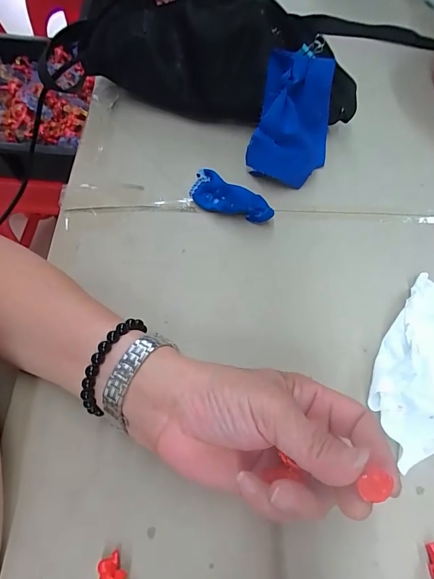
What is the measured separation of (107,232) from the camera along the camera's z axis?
0.338 m

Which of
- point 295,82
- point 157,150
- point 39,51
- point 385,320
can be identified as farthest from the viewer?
point 39,51

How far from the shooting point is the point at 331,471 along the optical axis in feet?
0.579

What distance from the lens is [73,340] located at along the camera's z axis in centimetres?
24.3

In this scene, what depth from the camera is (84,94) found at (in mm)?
657

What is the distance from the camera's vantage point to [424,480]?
249 mm

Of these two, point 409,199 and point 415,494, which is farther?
point 409,199

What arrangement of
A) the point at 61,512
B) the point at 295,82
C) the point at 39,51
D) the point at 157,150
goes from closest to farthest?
1. the point at 61,512
2. the point at 295,82
3. the point at 157,150
4. the point at 39,51

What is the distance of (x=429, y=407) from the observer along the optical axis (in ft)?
0.846

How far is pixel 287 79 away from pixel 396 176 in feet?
0.475

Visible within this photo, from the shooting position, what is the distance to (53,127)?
615mm

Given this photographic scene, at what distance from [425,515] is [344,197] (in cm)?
26.8

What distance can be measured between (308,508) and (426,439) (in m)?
0.121

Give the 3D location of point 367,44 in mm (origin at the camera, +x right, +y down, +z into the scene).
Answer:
(204, -332, 478)

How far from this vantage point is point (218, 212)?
33.7cm

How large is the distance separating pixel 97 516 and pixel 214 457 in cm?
9.9

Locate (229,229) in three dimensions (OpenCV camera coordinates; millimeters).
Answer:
(12, -56, 337)

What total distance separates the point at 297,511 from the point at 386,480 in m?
0.051

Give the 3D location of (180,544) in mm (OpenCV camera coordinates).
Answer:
(-23, 163, 234)

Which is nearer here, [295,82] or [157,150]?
[295,82]

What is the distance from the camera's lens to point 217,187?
334mm

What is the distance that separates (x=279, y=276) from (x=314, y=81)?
0.194 m
